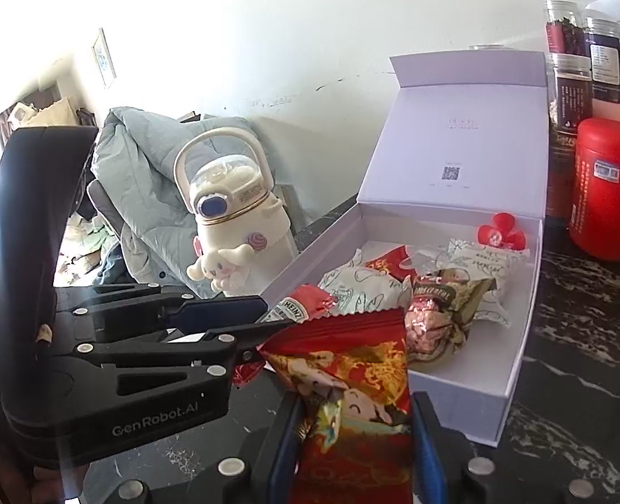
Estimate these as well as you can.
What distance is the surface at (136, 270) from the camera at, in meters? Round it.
Roughly 0.83 m.
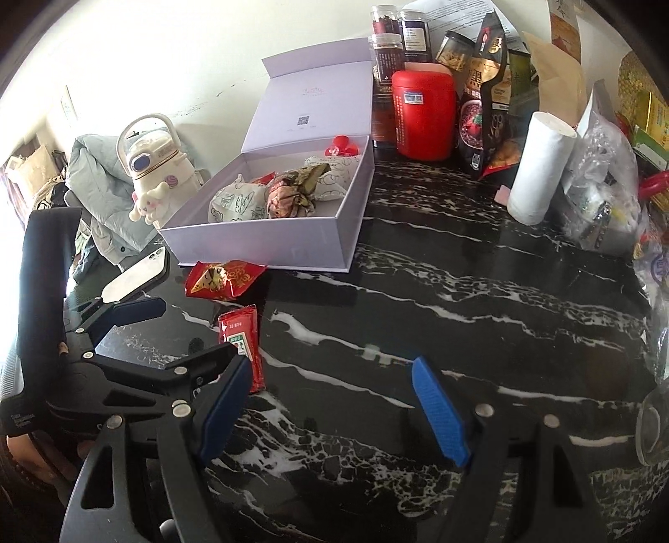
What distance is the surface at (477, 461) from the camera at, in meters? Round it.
Roughly 0.05 m.
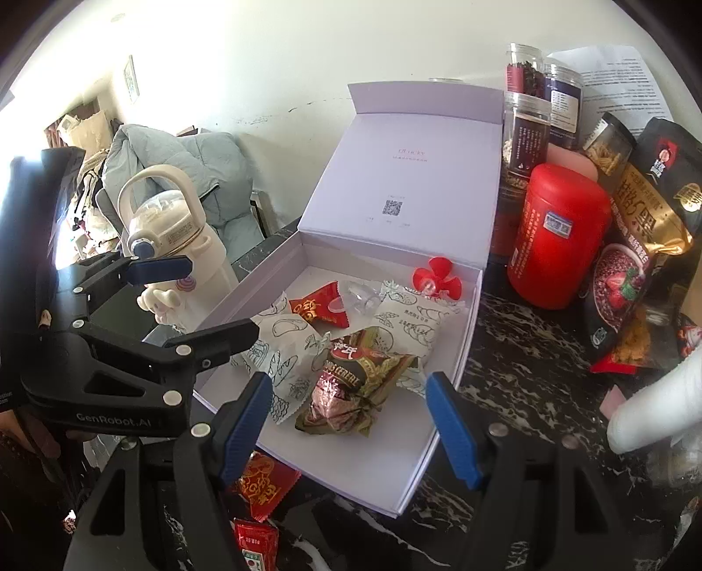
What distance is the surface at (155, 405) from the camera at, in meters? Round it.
Roughly 0.07 m.
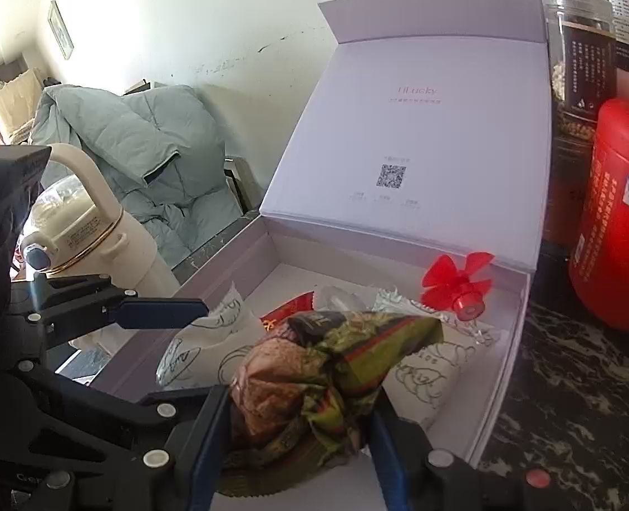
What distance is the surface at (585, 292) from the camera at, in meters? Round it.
Roughly 0.20 m.
